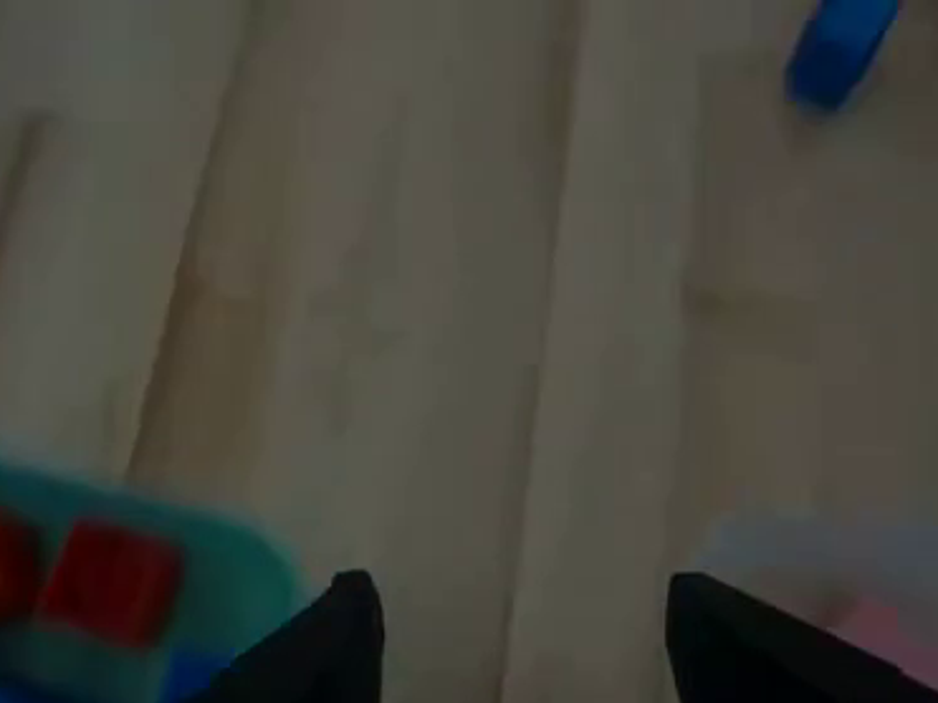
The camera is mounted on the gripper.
So in this shot, is the red block near <117, 570> right or left of the blue block near <843, 36>? Answer: Left
In this photo, which way must the red block near <117, 570> travel vertically to reach the blue block near <843, 36>: up or down? Answer: Up
Would the gripper, opening to 9 centimeters, be wide enough for the red block near <117, 570>? Answer: Yes
